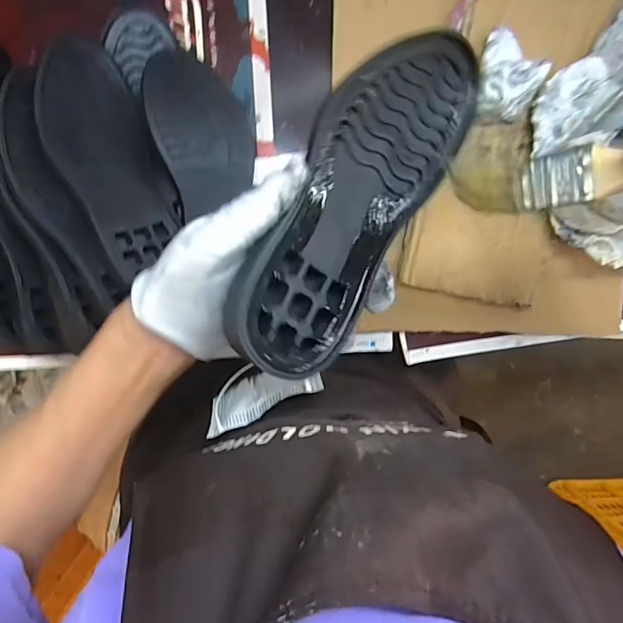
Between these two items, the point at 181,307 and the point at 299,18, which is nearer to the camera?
the point at 181,307

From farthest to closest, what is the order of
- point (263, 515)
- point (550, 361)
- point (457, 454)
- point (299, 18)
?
point (550, 361) → point (299, 18) → point (457, 454) → point (263, 515)

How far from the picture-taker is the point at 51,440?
24.7 cm

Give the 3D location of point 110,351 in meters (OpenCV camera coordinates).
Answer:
(-0.112, 0.022, 0.246)

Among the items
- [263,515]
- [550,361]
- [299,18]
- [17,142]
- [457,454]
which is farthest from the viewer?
[550,361]

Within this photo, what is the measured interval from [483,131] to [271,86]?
0.583 ft

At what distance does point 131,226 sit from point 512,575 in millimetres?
298

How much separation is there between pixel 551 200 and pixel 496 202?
0.85 inches

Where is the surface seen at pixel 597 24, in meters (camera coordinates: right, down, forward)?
(0.232, -0.233, 0.362)

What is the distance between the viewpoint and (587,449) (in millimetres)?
1213

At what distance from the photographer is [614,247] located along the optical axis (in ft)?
1.153

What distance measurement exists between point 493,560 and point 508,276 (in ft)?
0.830

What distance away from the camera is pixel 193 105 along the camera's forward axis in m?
0.350

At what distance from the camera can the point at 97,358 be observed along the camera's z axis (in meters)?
0.247

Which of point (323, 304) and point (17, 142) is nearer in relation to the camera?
point (323, 304)

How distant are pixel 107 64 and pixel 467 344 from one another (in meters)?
0.379

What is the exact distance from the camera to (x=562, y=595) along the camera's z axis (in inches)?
6.72

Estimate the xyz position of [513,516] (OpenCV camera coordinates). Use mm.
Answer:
(83, 84, 187)

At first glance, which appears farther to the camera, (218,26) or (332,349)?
(218,26)

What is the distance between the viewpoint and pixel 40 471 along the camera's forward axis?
0.808ft

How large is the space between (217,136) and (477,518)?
31.4 centimetres

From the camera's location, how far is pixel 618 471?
53.44 inches

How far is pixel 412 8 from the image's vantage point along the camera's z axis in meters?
0.352
